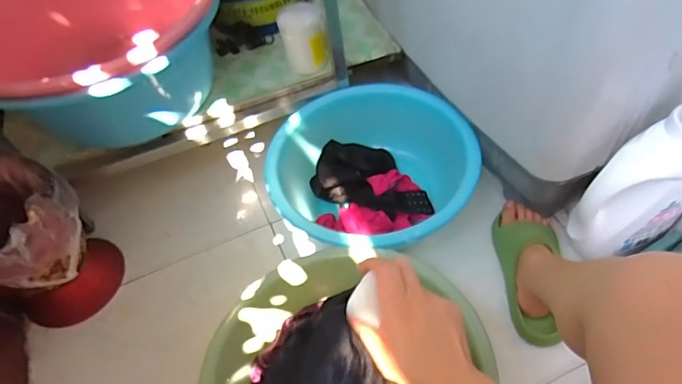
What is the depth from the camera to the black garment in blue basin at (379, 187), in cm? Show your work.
Edge pixels: (312, 191), (425, 192)
Real span across the view ~ 22.1 cm
Span in the image = sqrt((425 - 312)**2 + (192 - 191)**2) = 113 px
Focal length ~ 450 px
Depth = focal length * real span / span in the image = 450 * 22.1 / 113 = 88.0 cm
